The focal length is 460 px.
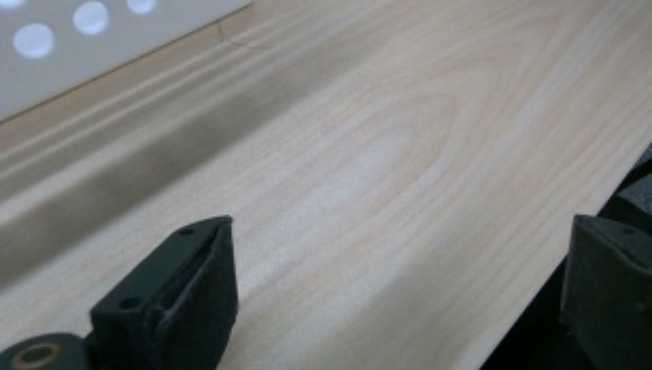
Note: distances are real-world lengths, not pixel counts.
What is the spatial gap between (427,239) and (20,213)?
0.107 m

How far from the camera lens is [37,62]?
4.98 inches

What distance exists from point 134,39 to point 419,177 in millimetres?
95

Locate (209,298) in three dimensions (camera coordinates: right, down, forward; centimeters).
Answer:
(-2.0, 2.0, 8.0)

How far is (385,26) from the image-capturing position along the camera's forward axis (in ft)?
0.581

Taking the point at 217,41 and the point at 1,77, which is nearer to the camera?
the point at 1,77

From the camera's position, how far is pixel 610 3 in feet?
0.683

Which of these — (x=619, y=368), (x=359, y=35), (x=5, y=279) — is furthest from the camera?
(x=359, y=35)

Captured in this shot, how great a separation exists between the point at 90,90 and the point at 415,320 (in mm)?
115

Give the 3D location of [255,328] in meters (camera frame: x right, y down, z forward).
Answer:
(-0.017, 0.035, 0.113)

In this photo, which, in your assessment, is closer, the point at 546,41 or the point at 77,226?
the point at 77,226

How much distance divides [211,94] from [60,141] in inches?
1.71

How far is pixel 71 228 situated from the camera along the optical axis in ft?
0.397

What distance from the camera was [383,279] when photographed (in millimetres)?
124

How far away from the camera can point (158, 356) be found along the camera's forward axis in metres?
0.063

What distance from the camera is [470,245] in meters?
0.133

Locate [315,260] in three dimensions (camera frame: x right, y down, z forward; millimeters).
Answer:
(-3, 20, 125)

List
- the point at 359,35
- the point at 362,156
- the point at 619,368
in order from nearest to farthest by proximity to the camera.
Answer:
the point at 619,368 < the point at 362,156 < the point at 359,35

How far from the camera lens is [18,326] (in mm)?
108

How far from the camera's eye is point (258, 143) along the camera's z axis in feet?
0.466

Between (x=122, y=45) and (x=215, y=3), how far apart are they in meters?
0.033

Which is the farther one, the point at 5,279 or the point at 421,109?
the point at 421,109

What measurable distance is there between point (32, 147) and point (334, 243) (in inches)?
3.37
